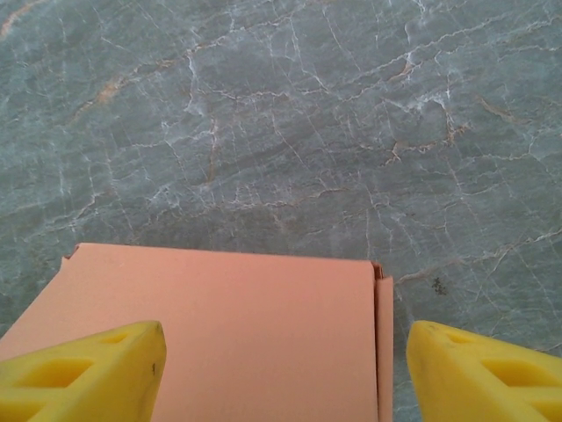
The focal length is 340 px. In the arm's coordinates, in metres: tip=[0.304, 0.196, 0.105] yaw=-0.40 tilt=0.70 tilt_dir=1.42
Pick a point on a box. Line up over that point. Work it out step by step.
Box: at (325, 329)
Spot straight below the gripper: (305, 323)
Offset right in the image ≈ 0.007 m
Offset up in the image ≈ -0.002 m
Image right, in the arm's axes = (cos(yaw), sin(yaw)) = (cos(-0.40), sin(-0.40)) = (0.921, -0.389)
Image up, in the arm's axes = (-sin(yaw), cos(yaw)) = (0.389, 0.921)
Move = offset right × image right + offset up × image up = 0.007 × (0.921, -0.389) + (-0.002) × (0.389, 0.921) = (0.006, -0.005) m
Target = tip + move = (0.304, 0.196) + (0.006, -0.005) = (0.310, 0.191) m
Length of the move = √(0.006² + (-0.005)²) = 0.008 m
Lined up already (within 0.02 m)? 0.008 < 0.02, so yes
